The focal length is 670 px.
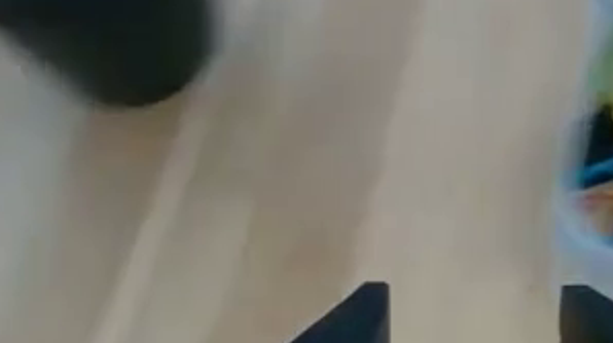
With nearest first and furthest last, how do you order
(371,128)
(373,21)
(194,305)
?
(194,305) → (371,128) → (373,21)

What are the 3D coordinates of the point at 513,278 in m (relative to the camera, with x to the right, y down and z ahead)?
(0.086, 0.044, 0.266)

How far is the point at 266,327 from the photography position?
0.270 m

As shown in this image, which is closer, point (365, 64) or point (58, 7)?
point (58, 7)

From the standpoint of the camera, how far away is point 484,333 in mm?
257

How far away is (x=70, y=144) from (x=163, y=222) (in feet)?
0.203

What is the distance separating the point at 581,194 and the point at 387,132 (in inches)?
3.56

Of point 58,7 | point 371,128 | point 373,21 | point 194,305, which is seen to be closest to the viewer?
point 58,7

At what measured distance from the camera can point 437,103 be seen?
30.9cm

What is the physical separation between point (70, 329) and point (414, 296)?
139 millimetres

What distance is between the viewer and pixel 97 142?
0.321m

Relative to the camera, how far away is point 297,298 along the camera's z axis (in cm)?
27.4

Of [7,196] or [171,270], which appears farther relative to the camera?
[7,196]

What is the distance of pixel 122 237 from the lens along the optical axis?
0.297 meters

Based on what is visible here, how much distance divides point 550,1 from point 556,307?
160 mm

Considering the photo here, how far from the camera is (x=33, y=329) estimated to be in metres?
0.282

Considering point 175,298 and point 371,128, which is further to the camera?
point 371,128

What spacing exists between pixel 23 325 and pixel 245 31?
16.7 cm

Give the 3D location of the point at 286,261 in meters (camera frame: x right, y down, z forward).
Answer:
(-0.007, 0.038, 0.282)

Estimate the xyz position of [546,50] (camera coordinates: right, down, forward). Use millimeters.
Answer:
(117, -59, 315)

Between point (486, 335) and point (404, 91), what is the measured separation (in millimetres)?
121

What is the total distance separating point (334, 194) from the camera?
0.294 m

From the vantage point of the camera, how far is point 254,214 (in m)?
0.294
